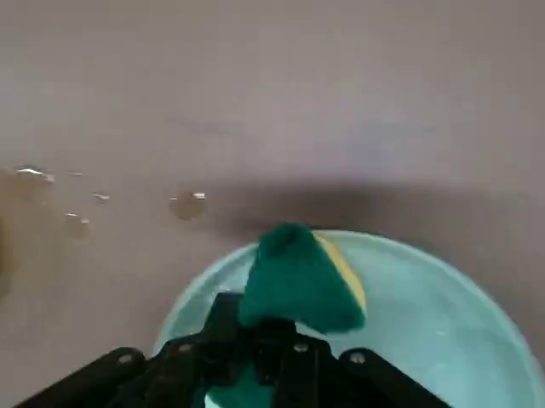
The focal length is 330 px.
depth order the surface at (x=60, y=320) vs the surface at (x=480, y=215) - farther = surface at (x=60, y=320)
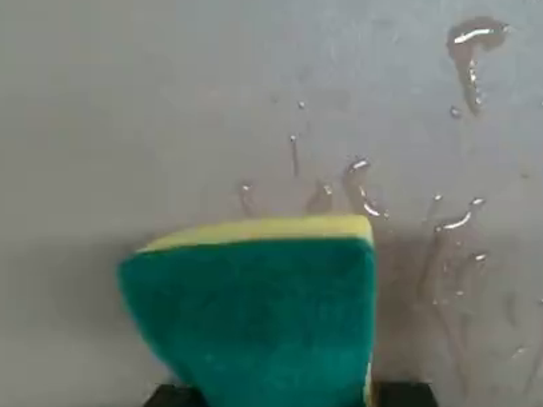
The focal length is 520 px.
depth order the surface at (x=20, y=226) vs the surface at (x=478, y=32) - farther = surface at (x=20, y=226)
